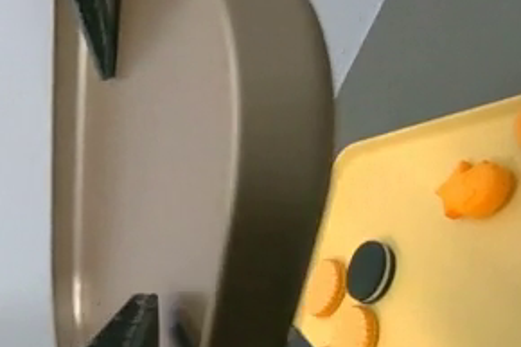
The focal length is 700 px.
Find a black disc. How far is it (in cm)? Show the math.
Position in the image: (372, 263)
Opposite edges: (370, 241), (370, 302)
Size in pixels = 302 - 241 = 61 px
Physical size ≈ 4.7 cm
Depth = focal length * physical size / size in pixels = 700 * 4.7 / 61 = 53.9 cm
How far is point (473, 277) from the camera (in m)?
0.422
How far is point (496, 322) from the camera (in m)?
0.392
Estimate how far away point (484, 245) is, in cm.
42.0
